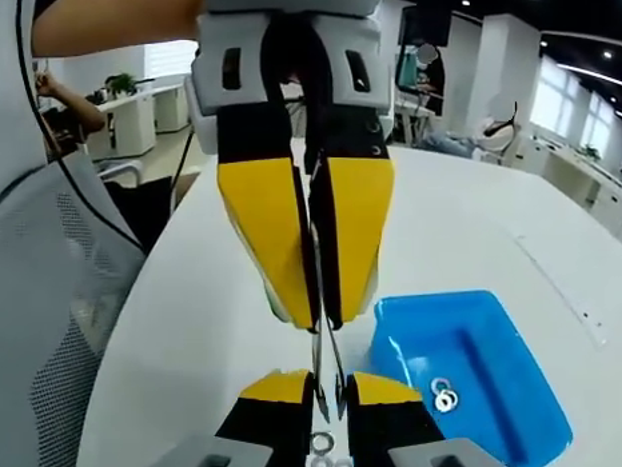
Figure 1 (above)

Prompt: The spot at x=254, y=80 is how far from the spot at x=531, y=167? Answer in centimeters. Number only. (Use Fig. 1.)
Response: 345.4

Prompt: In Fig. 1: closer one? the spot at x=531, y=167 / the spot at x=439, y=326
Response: spot at x=439, y=326

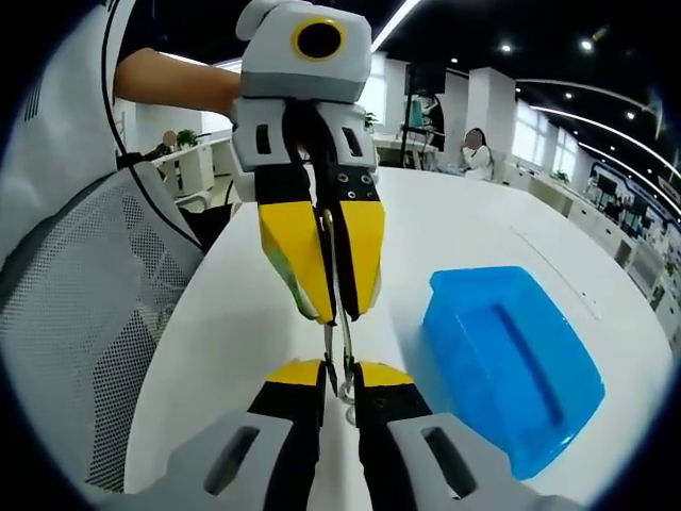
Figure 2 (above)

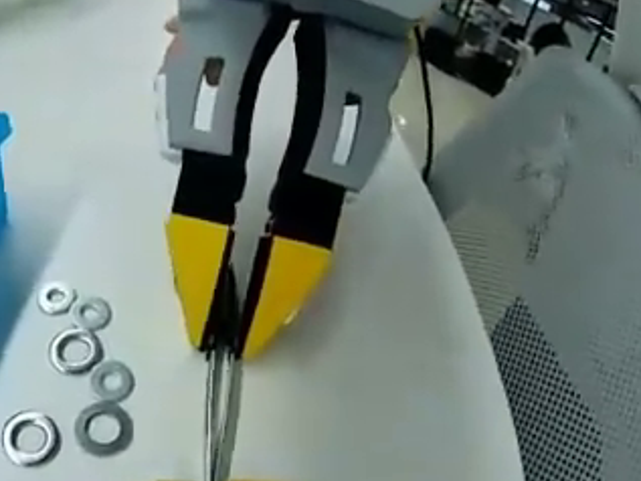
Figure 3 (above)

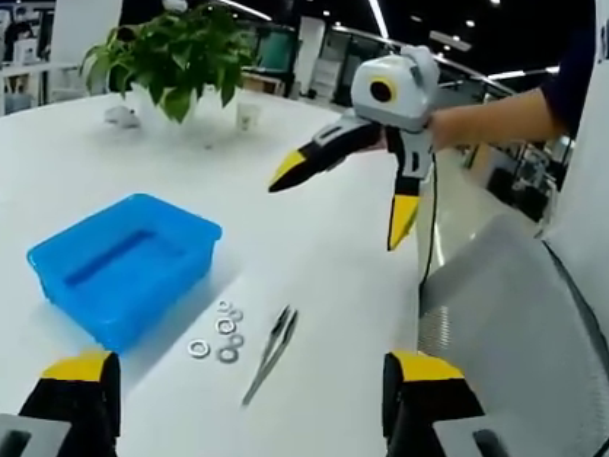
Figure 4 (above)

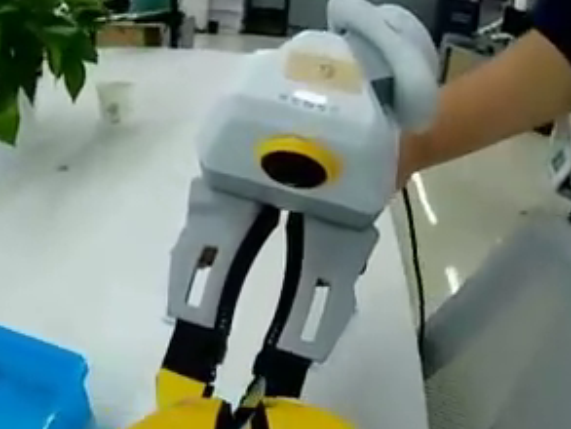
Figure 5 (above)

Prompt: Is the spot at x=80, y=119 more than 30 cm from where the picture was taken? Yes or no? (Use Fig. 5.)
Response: yes

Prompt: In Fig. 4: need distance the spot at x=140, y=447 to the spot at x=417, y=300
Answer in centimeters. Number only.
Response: 35.1

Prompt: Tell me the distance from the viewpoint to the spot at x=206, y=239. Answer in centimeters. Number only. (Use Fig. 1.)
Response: 34.6

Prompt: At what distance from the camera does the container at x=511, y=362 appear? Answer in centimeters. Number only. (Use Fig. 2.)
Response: 14.4

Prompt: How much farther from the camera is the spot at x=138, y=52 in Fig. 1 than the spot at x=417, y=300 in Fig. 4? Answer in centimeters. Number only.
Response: 275.7

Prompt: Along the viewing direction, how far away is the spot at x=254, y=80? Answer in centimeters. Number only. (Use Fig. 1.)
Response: 8.3

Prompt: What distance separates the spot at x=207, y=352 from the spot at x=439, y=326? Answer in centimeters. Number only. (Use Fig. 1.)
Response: 20.9

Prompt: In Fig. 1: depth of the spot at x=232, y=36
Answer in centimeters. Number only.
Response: 8.8

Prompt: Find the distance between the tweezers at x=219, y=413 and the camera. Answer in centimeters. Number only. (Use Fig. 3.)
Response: 13.2

